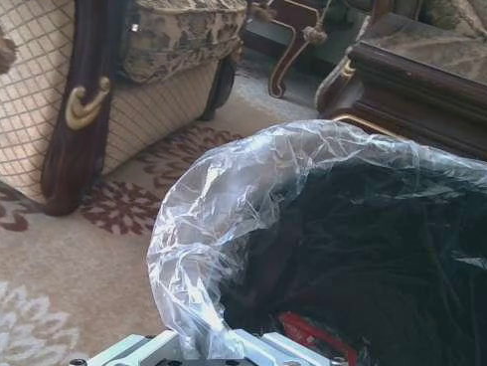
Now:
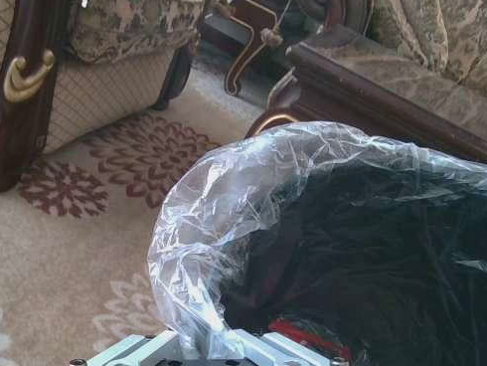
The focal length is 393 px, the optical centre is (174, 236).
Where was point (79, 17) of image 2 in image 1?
[130, 41]
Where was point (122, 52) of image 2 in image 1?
[172, 69]
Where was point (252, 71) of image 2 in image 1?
[295, 70]
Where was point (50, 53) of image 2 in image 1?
[106, 79]
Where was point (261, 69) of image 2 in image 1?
[304, 67]
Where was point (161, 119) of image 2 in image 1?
[209, 130]
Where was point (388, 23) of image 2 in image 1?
[442, 3]
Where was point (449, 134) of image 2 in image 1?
out of view
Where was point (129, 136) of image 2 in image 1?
[180, 149]
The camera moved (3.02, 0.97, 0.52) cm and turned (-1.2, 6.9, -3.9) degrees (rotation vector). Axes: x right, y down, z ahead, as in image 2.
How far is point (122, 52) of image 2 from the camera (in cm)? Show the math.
In image 1: (172, 69)
Lens distortion: small
With the camera's turn undone = (172, 69) rotated by (1.2, -6.9, 3.9) degrees = (136, 57)
Parallax in x = 136 - 122 = 14 px
Pixels from centre = 136 - 174 = -38 px
Depth = (focal length · move right - pixels from centre · move ahead) / parallax = (393 · 3.02 - (-38) · 0.52) / 14 = (1186.86 - (-19.76)) / 14 = 1206.62 / 14 = 86.2 cm
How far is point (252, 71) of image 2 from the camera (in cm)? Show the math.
In image 1: (295, 70)
Lens distortion: small
With the camera's turn undone = (295, 70) rotated by (1.2, -6.9, 3.9) degrees = (257, 72)
Parallax in x = 257 - 252 = 5 px, too small to triangulate
Depth by eye ≈ 237.2 cm
